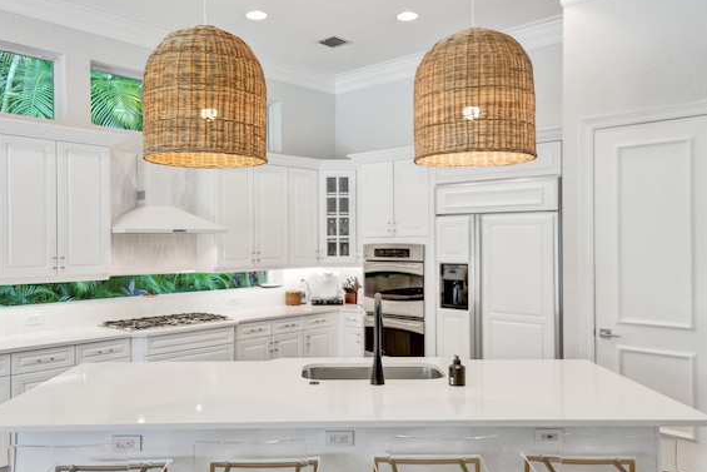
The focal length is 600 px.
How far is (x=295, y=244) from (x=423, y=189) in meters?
1.34

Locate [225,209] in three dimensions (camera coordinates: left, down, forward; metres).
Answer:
(1.09, -0.23, 5.13)

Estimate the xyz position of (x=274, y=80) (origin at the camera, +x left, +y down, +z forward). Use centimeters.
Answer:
(77, -151, 583)

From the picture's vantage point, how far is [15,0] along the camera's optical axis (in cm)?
404

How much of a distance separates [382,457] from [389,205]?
3.50 meters

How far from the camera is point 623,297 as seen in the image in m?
3.88

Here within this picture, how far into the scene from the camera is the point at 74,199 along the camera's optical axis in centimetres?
411

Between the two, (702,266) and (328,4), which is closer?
(702,266)

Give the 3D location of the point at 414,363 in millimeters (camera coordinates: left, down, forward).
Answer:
(-314, 656, 3114)

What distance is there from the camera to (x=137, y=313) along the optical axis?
4849mm

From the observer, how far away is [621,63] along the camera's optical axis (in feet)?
12.7

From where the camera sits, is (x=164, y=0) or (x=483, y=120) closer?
(x=483, y=120)

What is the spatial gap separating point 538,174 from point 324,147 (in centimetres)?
262

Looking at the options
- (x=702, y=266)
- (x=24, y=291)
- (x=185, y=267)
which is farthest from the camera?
(x=185, y=267)

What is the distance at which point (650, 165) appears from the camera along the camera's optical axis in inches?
149

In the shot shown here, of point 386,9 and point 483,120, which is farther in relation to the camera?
point 386,9

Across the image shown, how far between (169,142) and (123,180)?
2.95 meters

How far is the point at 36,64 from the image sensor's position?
14.2 feet

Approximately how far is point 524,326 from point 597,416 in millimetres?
2232

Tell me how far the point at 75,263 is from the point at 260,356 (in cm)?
172

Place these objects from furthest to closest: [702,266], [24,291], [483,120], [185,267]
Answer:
[185,267], [24,291], [702,266], [483,120]

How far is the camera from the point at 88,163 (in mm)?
4183

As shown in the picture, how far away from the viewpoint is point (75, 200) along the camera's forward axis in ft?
13.5
